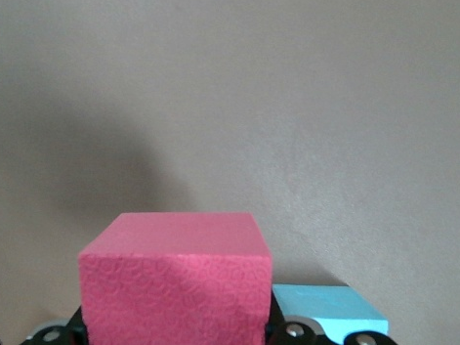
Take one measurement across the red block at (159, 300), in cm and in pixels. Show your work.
True size ≈ 5.7 cm
Edge pixels: (82, 300), (270, 300)
Size in pixels = 270 - 82 = 188 px
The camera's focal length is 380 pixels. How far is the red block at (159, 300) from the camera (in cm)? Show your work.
Distance = focal length · true size / size in pixels = 380 · 5.7 / 188 = 11.5 cm
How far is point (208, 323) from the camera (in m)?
0.113
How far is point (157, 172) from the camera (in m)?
0.281
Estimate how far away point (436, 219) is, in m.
0.289
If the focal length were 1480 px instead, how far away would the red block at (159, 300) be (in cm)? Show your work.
Distance = focal length · true size / size in pixels = 1480 · 5.7 / 188 = 44.9 cm
